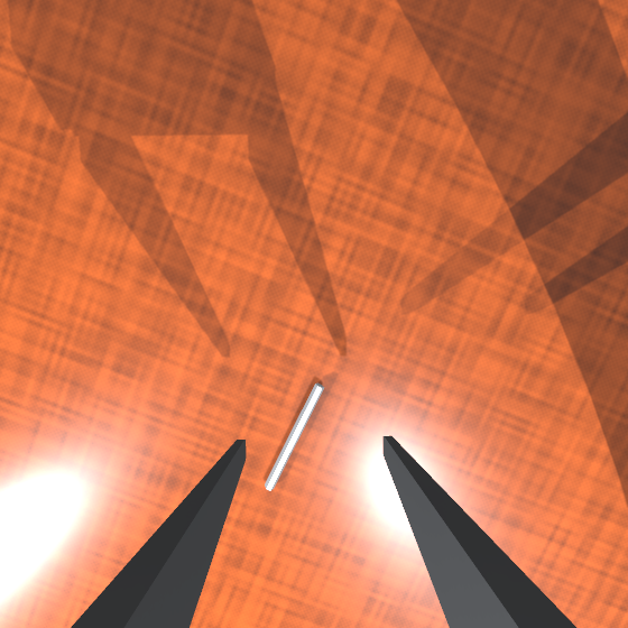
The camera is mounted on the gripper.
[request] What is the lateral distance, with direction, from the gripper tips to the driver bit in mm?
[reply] left 12
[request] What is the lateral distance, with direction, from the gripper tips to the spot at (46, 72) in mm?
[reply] left 147
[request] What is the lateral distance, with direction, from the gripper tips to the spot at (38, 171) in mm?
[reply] left 156
